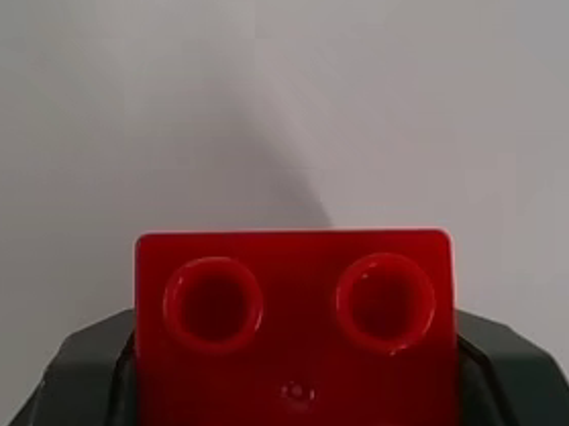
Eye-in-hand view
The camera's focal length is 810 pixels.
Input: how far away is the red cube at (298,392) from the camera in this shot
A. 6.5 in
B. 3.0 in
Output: B
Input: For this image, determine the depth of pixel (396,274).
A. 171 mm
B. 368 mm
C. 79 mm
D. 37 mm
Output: C
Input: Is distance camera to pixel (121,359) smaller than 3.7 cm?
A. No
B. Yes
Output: A
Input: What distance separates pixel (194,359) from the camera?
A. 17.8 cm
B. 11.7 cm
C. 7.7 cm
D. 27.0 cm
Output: C
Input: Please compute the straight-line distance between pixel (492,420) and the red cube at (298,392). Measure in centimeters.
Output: 1.8 cm
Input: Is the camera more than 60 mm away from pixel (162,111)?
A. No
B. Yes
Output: B
